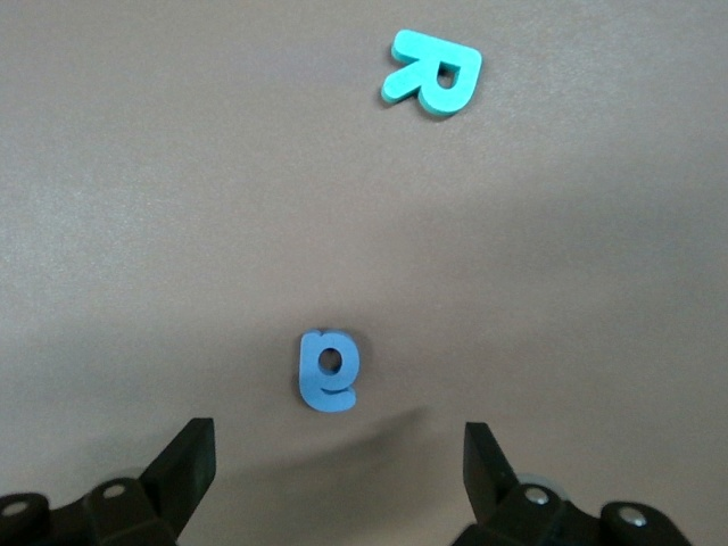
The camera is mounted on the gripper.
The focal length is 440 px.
The z-distance from the camera to the blue letter at column 327, row 391 is 0.179 m.
The width of the blue letter at column 327, row 391 is 0.023 m.
The estimated length of the blue letter at column 327, row 391 is 0.034 m.
